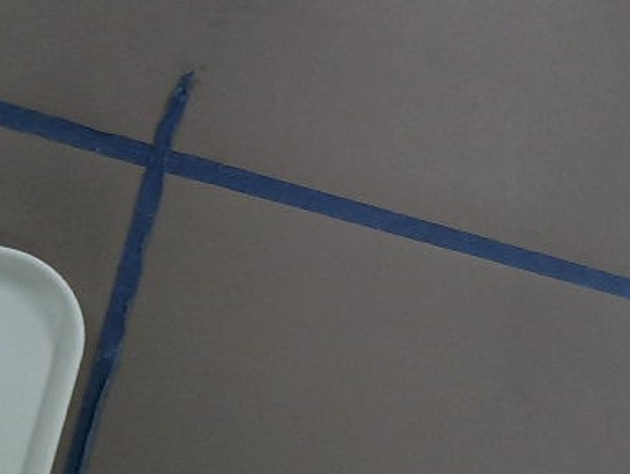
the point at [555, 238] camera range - 36.7 centimetres.
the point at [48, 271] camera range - 29.7 centimetres.
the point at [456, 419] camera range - 34.0 centimetres.
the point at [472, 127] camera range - 36.3 centimetres.
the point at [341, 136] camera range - 34.4 centimetres.
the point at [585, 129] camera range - 38.0 centimetres.
